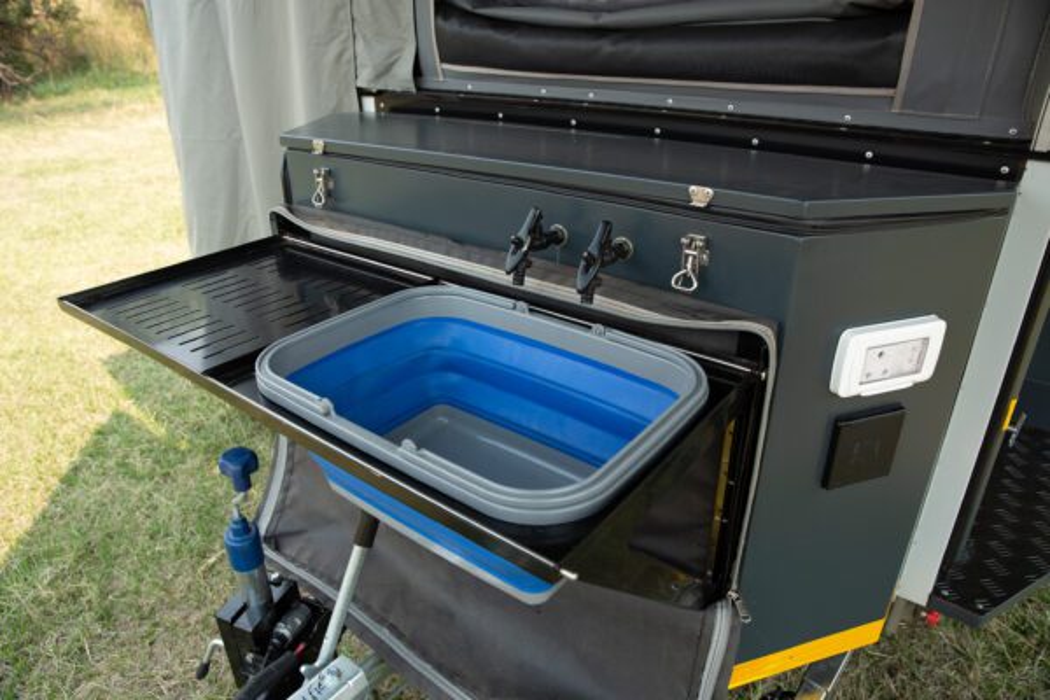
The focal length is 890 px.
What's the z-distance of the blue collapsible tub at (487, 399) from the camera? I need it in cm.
approximately 111.8 centimetres
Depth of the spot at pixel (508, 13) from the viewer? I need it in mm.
approximately 1335 millimetres
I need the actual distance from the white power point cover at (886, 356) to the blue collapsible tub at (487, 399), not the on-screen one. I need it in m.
approximately 0.468 metres
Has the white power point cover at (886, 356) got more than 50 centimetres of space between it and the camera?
yes
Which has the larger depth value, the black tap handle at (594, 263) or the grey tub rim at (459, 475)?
the black tap handle
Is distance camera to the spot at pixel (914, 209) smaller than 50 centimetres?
no
